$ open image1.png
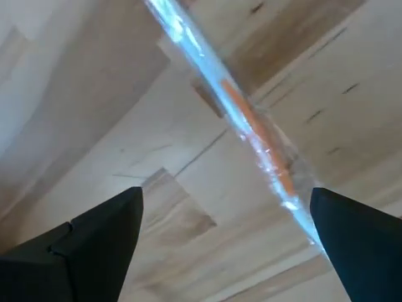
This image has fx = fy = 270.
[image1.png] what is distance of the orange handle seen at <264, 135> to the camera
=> about 12.1 cm
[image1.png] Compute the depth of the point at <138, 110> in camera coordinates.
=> about 12.9 cm
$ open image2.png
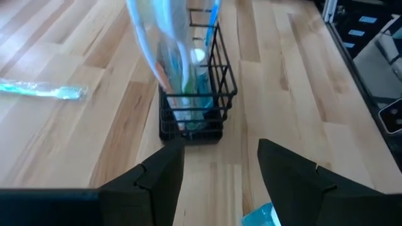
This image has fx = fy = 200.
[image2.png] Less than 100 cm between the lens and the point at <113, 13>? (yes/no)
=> yes
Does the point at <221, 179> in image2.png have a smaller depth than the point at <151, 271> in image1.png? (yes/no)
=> no
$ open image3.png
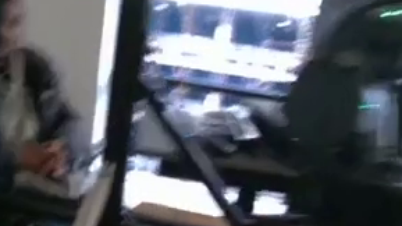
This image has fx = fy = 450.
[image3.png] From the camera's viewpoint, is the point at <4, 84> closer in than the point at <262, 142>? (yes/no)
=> no
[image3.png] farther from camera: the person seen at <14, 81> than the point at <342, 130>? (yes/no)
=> yes
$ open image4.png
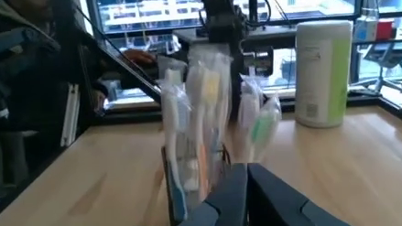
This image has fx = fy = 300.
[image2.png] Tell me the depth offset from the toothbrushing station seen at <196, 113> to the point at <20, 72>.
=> about 7.8 cm
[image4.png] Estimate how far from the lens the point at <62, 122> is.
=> about 75.7 cm
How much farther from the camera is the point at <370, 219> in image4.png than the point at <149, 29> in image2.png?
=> 20.7 cm
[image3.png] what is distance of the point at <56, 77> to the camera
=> about 157.5 cm
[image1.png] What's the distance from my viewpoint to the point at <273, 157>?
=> about 12.4 cm
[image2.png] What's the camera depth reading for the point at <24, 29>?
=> about 36.2 cm
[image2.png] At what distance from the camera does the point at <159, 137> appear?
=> about 27.0 cm
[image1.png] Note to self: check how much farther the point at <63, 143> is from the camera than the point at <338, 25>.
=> about 4.3 cm
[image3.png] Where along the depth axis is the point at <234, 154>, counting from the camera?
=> about 100.2 cm
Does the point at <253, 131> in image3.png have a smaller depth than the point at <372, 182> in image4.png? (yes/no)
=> no
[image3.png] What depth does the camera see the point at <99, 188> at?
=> about 60.3 cm
